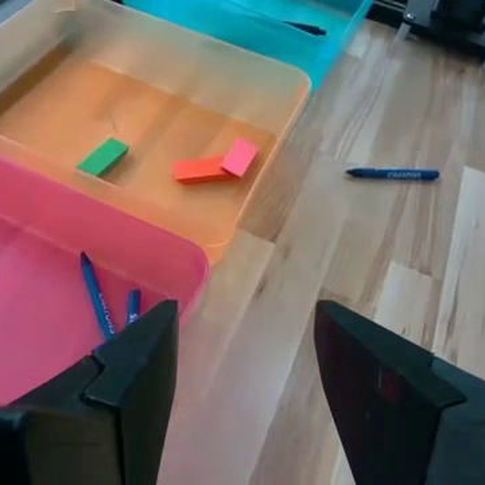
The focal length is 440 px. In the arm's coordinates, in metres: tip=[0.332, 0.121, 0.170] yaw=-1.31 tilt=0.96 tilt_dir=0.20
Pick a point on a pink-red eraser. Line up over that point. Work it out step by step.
Pink-red eraser: pixel (240, 156)
Spot straight below the gripper: (206, 453)
Error right in the image ≈ 0.025 m
Error up in the image ≈ 0.230 m
Image right, in the arm's axes = (cos(yaw), sin(yaw)) = (cos(-1.31), sin(-1.31)) = (0.258, -0.966)
Image up, in the arm's axes = (-sin(yaw), cos(yaw)) = (0.966, 0.258)
Move = error right × image right + error up × image up = 0.025 × (0.258, -0.966) + 0.230 × (0.966, 0.258) = (0.229, 0.035) m
Goal = tip + move = (0.332, 0.121) + (0.229, 0.035) = (0.561, 0.156) m
Distance to move = √(0.229² + 0.035²) = 0.232 m
Lined up to begin with (within 0.02 m)? 0.232 ≥ 0.02, so no
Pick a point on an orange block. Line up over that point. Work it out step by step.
Orange block: pixel (191, 170)
Spot straight below the gripper: (206, 453)
Error right in the image ≈ -0.015 m
Error up in the image ≈ 0.214 m
Image right, in the arm's axes = (cos(yaw), sin(yaw)) = (cos(-1.31), sin(-1.31)) = (0.258, -0.966)
Image up, in the arm's axes = (-sin(yaw), cos(yaw)) = (0.966, 0.258)
Move = error right × image right + error up × image up = -0.015 × (0.258, -0.966) + 0.214 × (0.966, 0.258) = (0.203, 0.070) m
Goal = tip + move = (0.332, 0.121) + (0.203, 0.070) = (0.535, 0.191) m
Distance to move = √(0.203² + 0.070²) = 0.215 m
Lined up to begin with (within 0.02 m)? 0.215 ≥ 0.02, so no
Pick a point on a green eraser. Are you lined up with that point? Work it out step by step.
Green eraser: pixel (108, 154)
Spot straight below the gripper: (206, 453)
Error right in the image ≈ -0.086 m
Error up in the image ≈ 0.226 m
Image right, in the arm's axes = (cos(yaw), sin(yaw)) = (cos(-1.31), sin(-1.31)) = (0.258, -0.966)
Image up, in the arm's axes = (-sin(yaw), cos(yaw)) = (0.966, 0.258)
Move = error right × image right + error up × image up = -0.086 × (0.258, -0.966) + 0.226 × (0.966, 0.258) = (0.196, 0.141) m
Goal = tip + move = (0.332, 0.121) + (0.196, 0.141) = (0.528, 0.262) m
Distance to move = √(0.196² + 0.141²) = 0.241 m
Lined up (within 0.02 m)? 0.241 ≥ 0.02, so no
